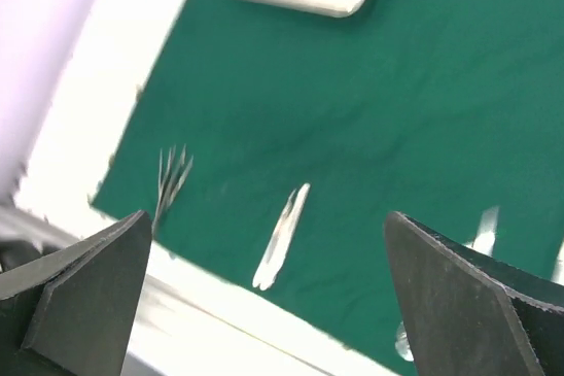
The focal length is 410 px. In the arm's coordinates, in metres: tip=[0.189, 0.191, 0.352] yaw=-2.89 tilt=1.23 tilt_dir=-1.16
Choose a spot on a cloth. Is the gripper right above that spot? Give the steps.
Cloth: pixel (434, 106)
Spot straight below the gripper: (389, 280)
Gap right in the picture ≈ 0.068 m
Gap up in the picture ≈ 0.190 m
Picture right, in the arm's axes = (cos(yaw), sin(yaw)) = (cos(-2.89), sin(-2.89)) = (-0.969, -0.249)
Picture up, in the arm's axes = (-sin(yaw), cos(yaw)) = (0.249, -0.969)
Move = gap right · picture right + gap up · picture up = 0.068 · (-0.969, -0.249) + 0.190 · (0.249, -0.969) = (-0.019, -0.201) m
Goal = tip + move = (0.189, 0.191) + (-0.019, -0.201) = (0.170, -0.010) m
Distance to move = √((-0.019)² + (-0.201)²) = 0.202 m
Lined up (within 0.02 m)? 0.202 ≥ 0.02, so no
